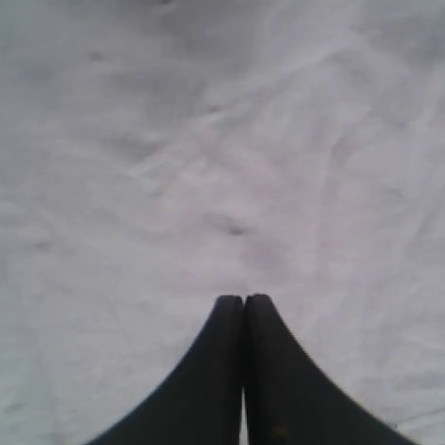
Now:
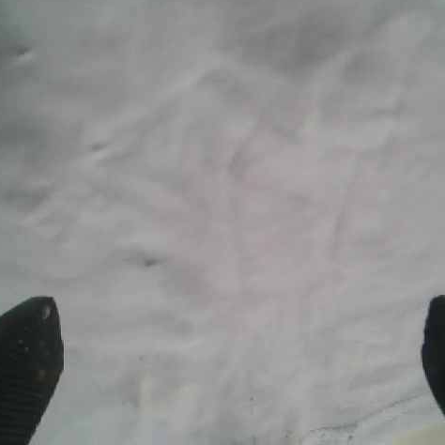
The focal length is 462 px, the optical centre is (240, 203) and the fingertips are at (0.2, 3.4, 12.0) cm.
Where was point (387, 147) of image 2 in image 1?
out of view
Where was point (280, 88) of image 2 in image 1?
[401, 79]
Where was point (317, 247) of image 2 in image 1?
[398, 244]
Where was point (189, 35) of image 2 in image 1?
[327, 12]
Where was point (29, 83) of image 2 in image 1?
[166, 33]
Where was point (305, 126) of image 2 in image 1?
[415, 121]
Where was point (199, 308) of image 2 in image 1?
[272, 285]
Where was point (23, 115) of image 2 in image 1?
[151, 65]
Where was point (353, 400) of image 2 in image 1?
[400, 400]
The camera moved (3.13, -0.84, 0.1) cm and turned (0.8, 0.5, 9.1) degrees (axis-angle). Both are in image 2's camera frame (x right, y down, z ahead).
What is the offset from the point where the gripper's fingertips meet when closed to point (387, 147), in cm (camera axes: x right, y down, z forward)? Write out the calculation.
In image 1: out of view, so can't triangulate
Depth by eye ≈ 16.8 cm
Right of the camera = (x - centre x) · depth / focal length = (387 - 240) · 16.8 / 462 = 5.3 cm
Down from the camera = (y - centre y) · depth / focal length = (147 - 203) · 16.8 / 462 = -2.0 cm
Offset = (right, down, depth) - fingertips = (5.3, -2.0, 16.8) - (0.2, 3.4, 12.0) = (5.1, -5.4, 4.8) cm
Between the fingers? no
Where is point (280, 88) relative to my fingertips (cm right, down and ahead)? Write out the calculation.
In image 1: (401, 79)
Lens distortion: small
Corrected for the turn = (401, 79) rotated by (-0.8, -0.5, -9.1) degrees = (375, 63)
Disparity in x = 375 - 280 = 95 px
Pixels from centre = 375 - 240 = 135 px
Depth = (focal length · move right - pixels from centre · move ahead) / disparity = (462 · 3.13 - 135 · 0.1) / 95 = (1446.06 - 13.5) / 95 = 1432.56 / 95 = 15.1 cm
Right of the camera = (x - centre x) · depth / focal length = (280 - 240) · 15.1 / 462 = 1.3 cm
Down from the camera = (y - centre y) · depth / focal length = (88 - 203) · 15.1 / 462 = -3.8 cm
Offset = (right, down, depth) - fingertips = (1.3, -3.8, 15.1) - (0.2, 3.4, 12.0) = (1.1, -7.2, 3.1) cm
Between the fingers? no
